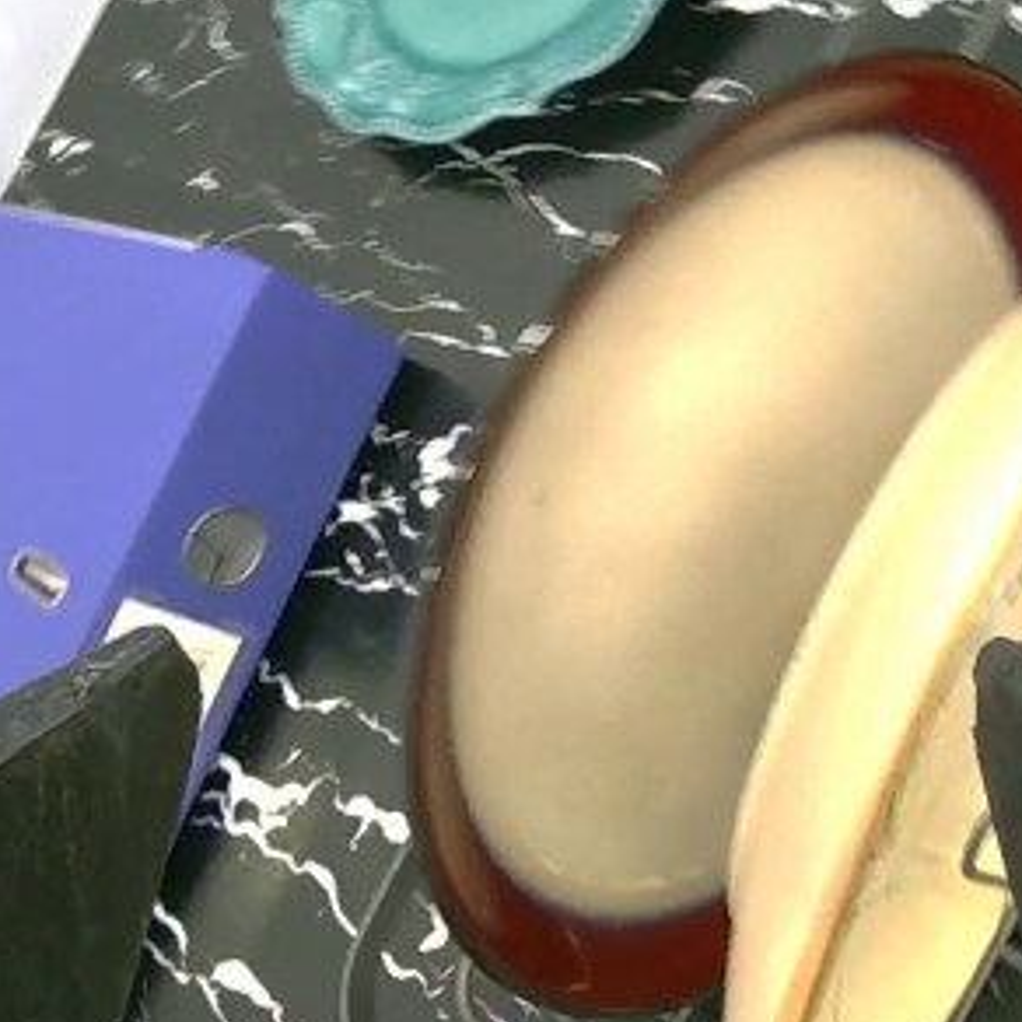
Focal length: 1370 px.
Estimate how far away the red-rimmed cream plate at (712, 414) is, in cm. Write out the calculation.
Real size ~ 17.8 cm
Edges: (474, 956), (936, 57)
Apparent size = sqrt((936 - 474)**2 + (956 - 57)**2) = 1011 px
Depth = focal length * real size / apparent size = 1370 * 17.8 / 1011 = 24.1 cm
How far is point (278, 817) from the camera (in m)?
0.452
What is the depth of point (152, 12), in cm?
62.7
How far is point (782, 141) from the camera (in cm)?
22.6
